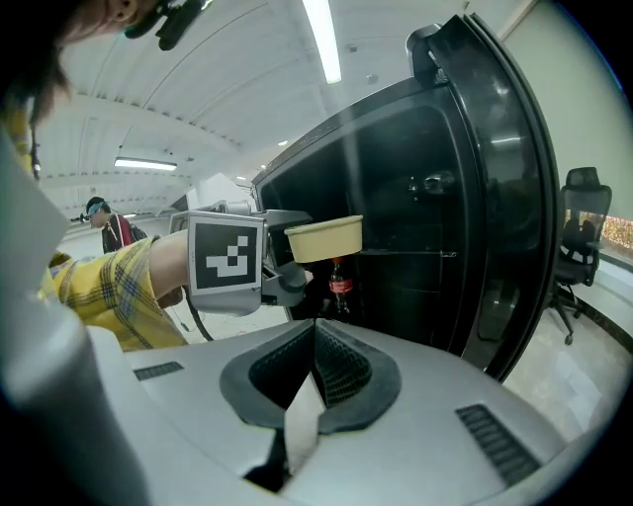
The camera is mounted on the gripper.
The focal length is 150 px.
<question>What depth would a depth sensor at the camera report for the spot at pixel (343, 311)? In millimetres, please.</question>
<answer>374 millimeters</answer>
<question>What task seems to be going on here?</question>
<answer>Moving a container at an open fridge</answer>
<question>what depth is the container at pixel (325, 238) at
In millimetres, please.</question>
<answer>177 millimeters</answer>
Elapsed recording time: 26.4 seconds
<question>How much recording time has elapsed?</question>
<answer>The elapsed recording time is 26.4 seconds.</answer>
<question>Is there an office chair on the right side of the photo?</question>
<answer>Yes, a black office chair is on the right.</answer>
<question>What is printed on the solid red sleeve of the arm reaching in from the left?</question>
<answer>The sleeve is yellow plaid, not solid red.</answer>
